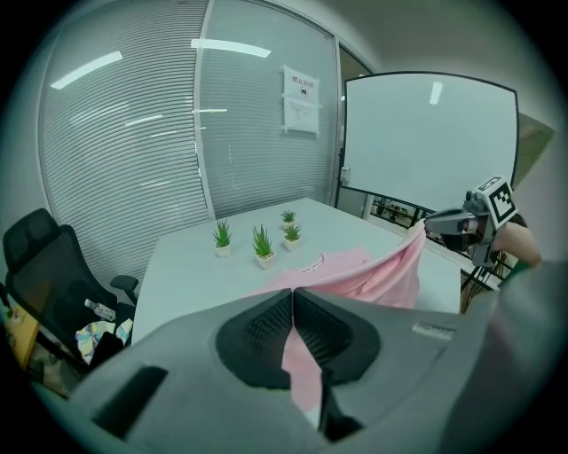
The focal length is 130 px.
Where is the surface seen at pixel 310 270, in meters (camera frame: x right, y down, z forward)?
(0.065, 0.134, 0.384)

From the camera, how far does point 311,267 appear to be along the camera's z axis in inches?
15.52

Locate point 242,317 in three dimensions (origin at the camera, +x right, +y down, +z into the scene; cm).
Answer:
(-2.5, 5.1, 6.3)

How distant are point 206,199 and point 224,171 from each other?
7.57 inches

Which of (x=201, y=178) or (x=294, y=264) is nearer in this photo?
(x=294, y=264)

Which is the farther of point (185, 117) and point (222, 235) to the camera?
point (185, 117)

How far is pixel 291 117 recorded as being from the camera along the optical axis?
30.04 inches

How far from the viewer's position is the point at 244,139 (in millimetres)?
693

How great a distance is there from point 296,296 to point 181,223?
0.849 metres

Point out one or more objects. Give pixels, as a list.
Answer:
- whiteboard [426, 143]

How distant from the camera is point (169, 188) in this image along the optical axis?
1.847 ft

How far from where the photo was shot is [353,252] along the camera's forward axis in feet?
1.461

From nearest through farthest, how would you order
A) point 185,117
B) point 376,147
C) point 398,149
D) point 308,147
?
point 185,117 → point 398,149 → point 376,147 → point 308,147

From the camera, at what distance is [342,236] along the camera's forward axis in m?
0.548

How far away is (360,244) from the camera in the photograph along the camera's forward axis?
494 millimetres

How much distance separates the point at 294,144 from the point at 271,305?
40.30 inches

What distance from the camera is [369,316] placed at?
0.058 meters

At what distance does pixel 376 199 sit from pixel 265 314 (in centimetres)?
269.2
